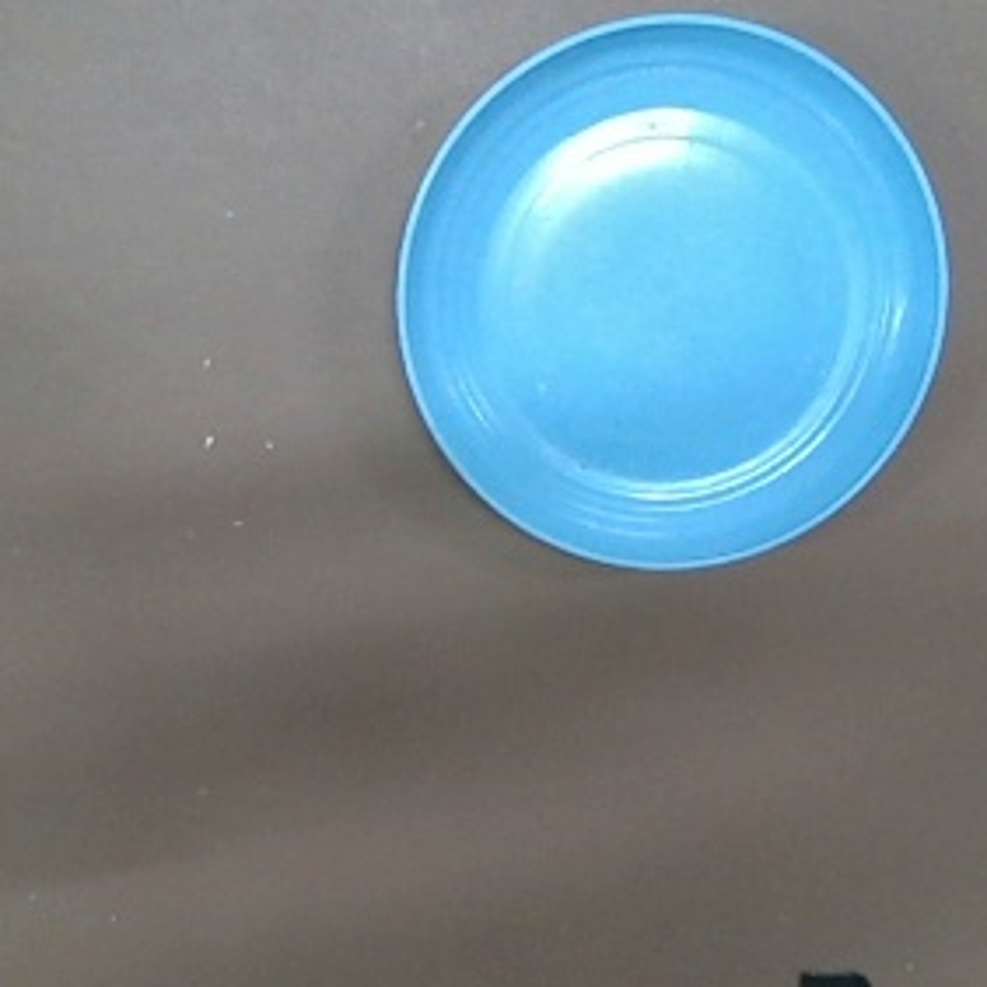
<question>Which side should I shove the blue plate at 673,271 from, left or right, so it slides out of the frame across the more distant side edge?</question>
<answer>Right.</answer>
<question>Suppose you stand behind the camera facing the same way. Which shoulder, right or left, is the blue plate at 673,271 closer to?</question>
<answer>Right.</answer>
